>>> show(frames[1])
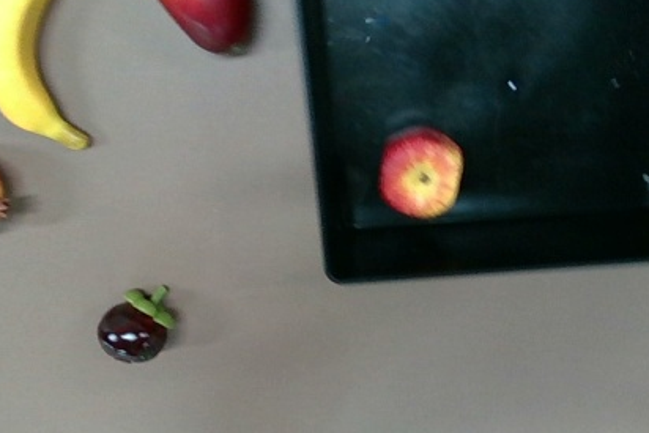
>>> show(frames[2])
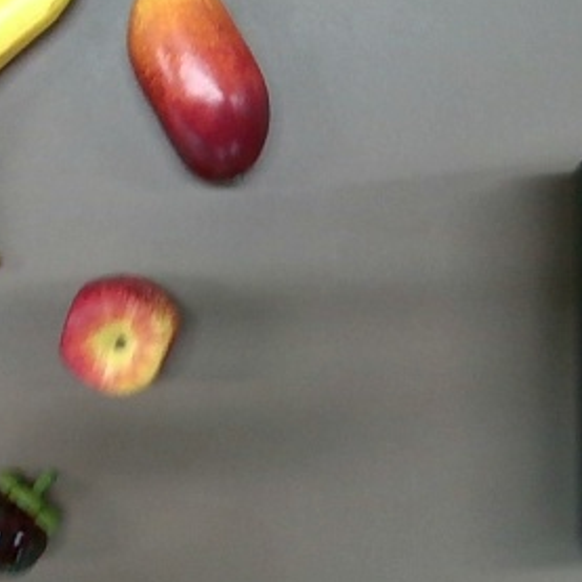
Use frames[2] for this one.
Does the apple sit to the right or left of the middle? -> left
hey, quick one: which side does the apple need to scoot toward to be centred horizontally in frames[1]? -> left
